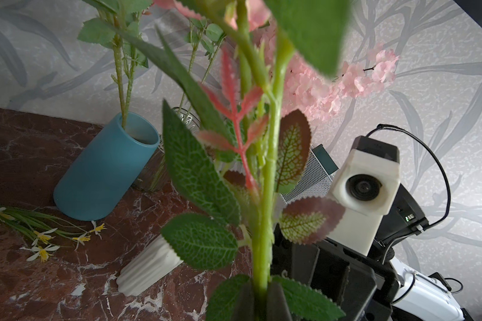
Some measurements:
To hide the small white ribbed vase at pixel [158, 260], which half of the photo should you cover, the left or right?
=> left
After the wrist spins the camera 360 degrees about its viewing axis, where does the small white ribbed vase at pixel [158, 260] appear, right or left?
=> left
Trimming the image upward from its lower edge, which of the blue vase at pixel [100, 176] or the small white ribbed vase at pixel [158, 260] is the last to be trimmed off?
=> the blue vase
